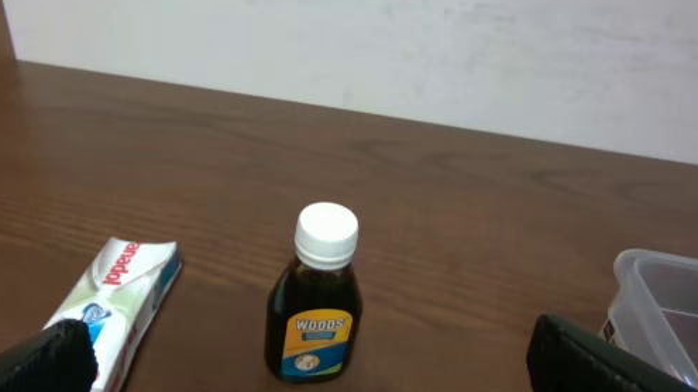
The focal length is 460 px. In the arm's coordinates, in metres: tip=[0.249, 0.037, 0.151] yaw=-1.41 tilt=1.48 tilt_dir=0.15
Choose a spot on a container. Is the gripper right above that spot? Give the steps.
Container: pixel (678, 312)
Spot straight below the gripper: below the image
Offset right in the image ≈ 0.219 m
Offset up in the image ≈ 0.110 m
Image right, in the arm's axes = (cos(yaw), sin(yaw)) = (cos(-1.41), sin(-1.41)) = (0.160, -0.987)
Image up, in the arm's axes = (-sin(yaw), cos(yaw)) = (0.987, 0.160)
Move = offset right * image right + offset up * image up = 0.219 * (0.160, -0.987) + 0.110 * (0.987, 0.160) = (0.144, -0.199) m
Goal = tip + move = (0.249, 0.037) + (0.144, -0.199) = (0.393, -0.162) m
Length of the move = sqrt(0.144^2 + (-0.199)^2) = 0.246 m
Lined up (within 0.02 m)? 0.246 >= 0.02, so no
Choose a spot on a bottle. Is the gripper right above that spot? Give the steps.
Bottle: pixel (315, 306)
Spot straight below the gripper: below the image
Offset right in the image ≈ 0.018 m
Offset up in the image ≈ 0.100 m
Image right, in the arm's axes = (cos(yaw), sin(yaw)) = (cos(-1.41), sin(-1.41)) = (0.160, -0.987)
Image up, in the arm's axes = (-sin(yaw), cos(yaw)) = (0.987, 0.160)
Move = offset right * image right + offset up * image up = 0.018 * (0.160, -0.987) + 0.100 * (0.987, 0.160) = (0.102, -0.002) m
Goal = tip + move = (0.249, 0.037) + (0.102, -0.002) = (0.351, 0.035) m
Length of the move = sqrt(0.102^2 + (-0.002)^2) = 0.102 m
Lined up (within 0.02 m)? 0.102 >= 0.02, so no
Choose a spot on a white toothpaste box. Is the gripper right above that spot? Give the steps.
White toothpaste box: pixel (117, 295)
Spot straight below the gripper: below the image
Offset right in the image ≈ -0.095 m
Offset up in the image ≈ 0.133 m
Image right, in the arm's axes = (cos(yaw), sin(yaw)) = (cos(-1.41), sin(-1.41)) = (0.160, -0.987)
Image up, in the arm's axes = (-sin(yaw), cos(yaw)) = (0.987, 0.160)
Move = offset right * image right + offset up * image up = -0.095 * (0.160, -0.987) + 0.133 * (0.987, 0.160) = (0.116, 0.115) m
Goal = tip + move = (0.249, 0.037) + (0.116, 0.115) = (0.365, 0.152) m
Length of the move = sqrt(0.116^2 + 0.115^2) = 0.163 m
Lined up (within 0.02 m)? 0.163 >= 0.02, so no
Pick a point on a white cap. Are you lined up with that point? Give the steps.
White cap: pixel (327, 220)
Spot straight below the gripper: below the image
Offset right in the image ≈ 0.020 m
Offset up in the image ≈ 0.114 m
Image right, in the arm's axes = (cos(yaw), sin(yaw)) = (cos(-1.41), sin(-1.41)) = (0.160, -0.987)
Image up, in the arm's axes = (-sin(yaw), cos(yaw)) = (0.987, 0.160)
Move = offset right * image right + offset up * image up = 0.020 * (0.160, -0.987) + 0.114 * (0.987, 0.160) = (0.116, -0.001) m
Goal = tip + move = (0.249, 0.037) + (0.116, -0.001) = (0.365, 0.036) m
Length of the move = sqrt(0.116^2 + (-0.001)^2) = 0.116 m
Lined up (within 0.02 m)? 0.116 >= 0.02, so no
